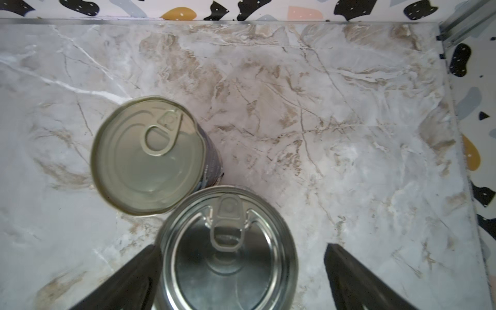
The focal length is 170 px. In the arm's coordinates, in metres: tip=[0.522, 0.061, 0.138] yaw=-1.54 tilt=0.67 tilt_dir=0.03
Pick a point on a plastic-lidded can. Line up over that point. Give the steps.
Plastic-lidded can: at (155, 158)
Where the gripper would land: (245, 247)
Offset right in the picture ≈ -0.058 m
Offset up in the picture ≈ 0.050 m
Picture right, in the arm's axes = (cos(yaw), sin(yaw)) = (cos(-1.54), sin(-1.54)) = (0.031, -1.000)
Picture up, in the arm's axes = (-sin(yaw), cos(yaw)) = (1.000, 0.031)
Move = offset right × picture right + offset up × picture up = -0.058 × (0.031, -1.000) + 0.050 × (1.000, 0.031) = (0.048, 0.060) m
Target = tip + move = (0.522, 0.061) + (0.048, 0.060) = (0.570, 0.121) m
Length of the move = √(0.048² + 0.060²) = 0.077 m
Lined up to begin with (within 0.02 m)? 0.077 ≥ 0.02, so no
